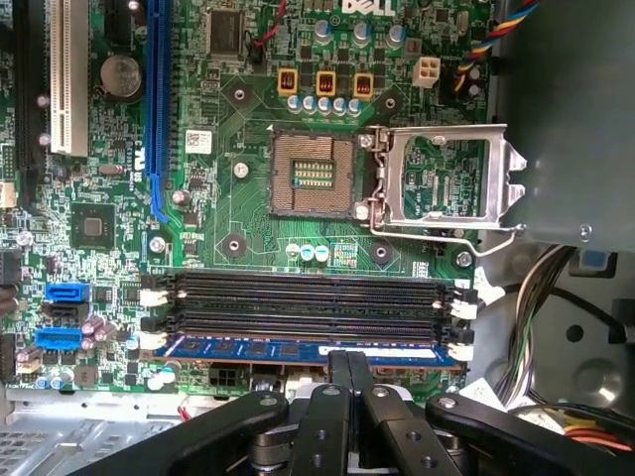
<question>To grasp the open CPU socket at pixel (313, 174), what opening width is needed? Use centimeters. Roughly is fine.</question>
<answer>~4 centimeters.</answer>
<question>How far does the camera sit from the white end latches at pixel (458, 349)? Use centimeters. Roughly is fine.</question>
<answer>~19 centimeters.</answer>
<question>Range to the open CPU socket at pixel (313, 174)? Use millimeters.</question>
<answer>~197 millimeters.</answer>
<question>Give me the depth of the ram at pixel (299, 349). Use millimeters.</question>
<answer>~185 millimeters.</answer>
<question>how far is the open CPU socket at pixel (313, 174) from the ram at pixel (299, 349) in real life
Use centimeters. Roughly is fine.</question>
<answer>~9 centimeters.</answer>
